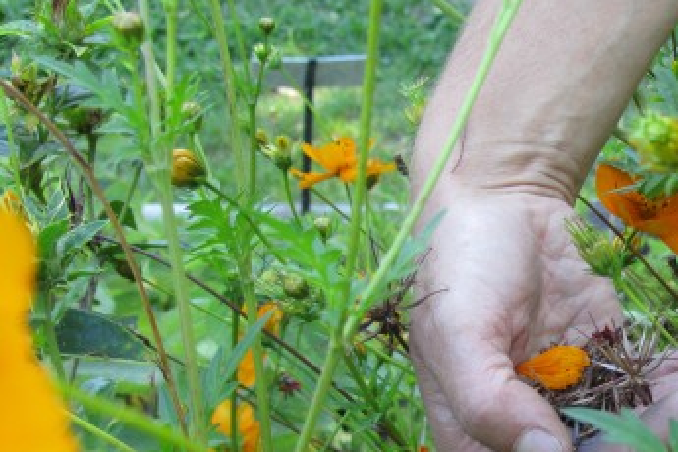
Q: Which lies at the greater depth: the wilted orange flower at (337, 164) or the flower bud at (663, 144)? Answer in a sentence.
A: I'd go with the wilted orange flower.
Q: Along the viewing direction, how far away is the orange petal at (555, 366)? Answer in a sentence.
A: The camera is 78.2 centimeters from the orange petal at (555, 366).
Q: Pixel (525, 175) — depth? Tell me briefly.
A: About 81.8 centimeters.
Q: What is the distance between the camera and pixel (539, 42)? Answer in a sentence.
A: That's 81.0 centimeters.
